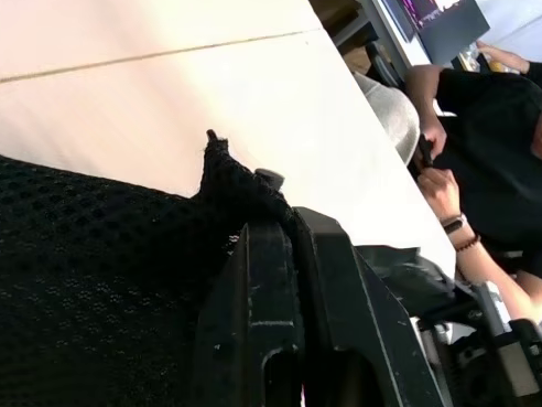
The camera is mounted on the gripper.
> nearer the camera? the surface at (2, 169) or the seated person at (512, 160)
The surface at (2, 169), I think.
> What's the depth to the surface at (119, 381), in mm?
It's 100 millimetres away.
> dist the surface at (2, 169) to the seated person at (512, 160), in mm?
Approximately 1072 millimetres.
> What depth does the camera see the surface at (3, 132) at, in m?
Approximately 0.182 metres.
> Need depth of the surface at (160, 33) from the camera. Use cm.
About 30.5 centimetres from the camera.
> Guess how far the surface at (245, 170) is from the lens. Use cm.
Depth: 9.4 centimetres.
